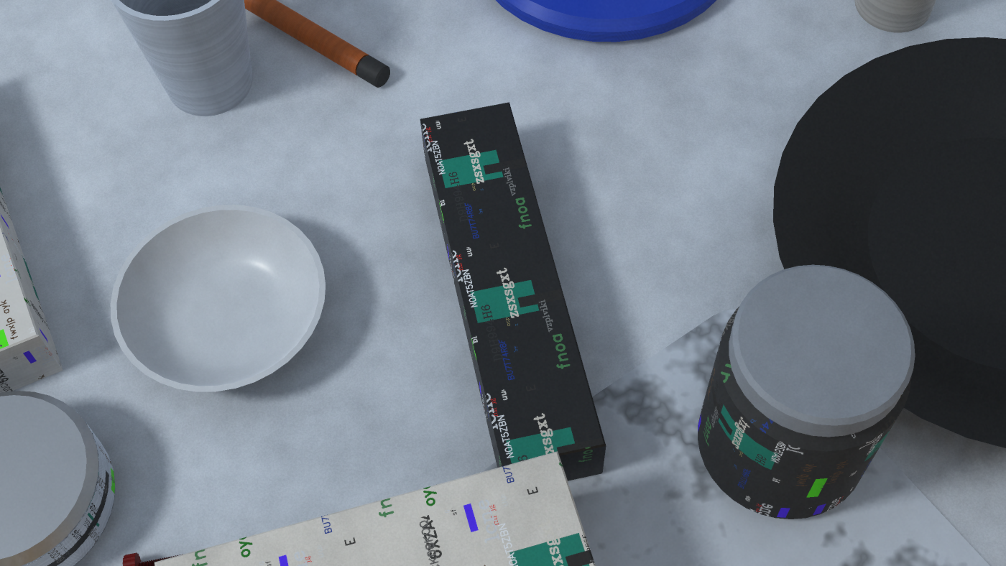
[request] Let me know whether the bowl at pixel (218, 298) is farther from the camera than 85 cm.
[reply] no
[request] Need depth of pixel (265, 514) from the camera. [cm]
[reply] 59.1 cm
[request] From this vantage point, how far off is pixel (631, 21)? [cm]
[reply] 71.1 cm
[request] How far does the jar at pixel (804, 390) lie from the point of view of this shot? [cm]
[reply] 50.2 cm
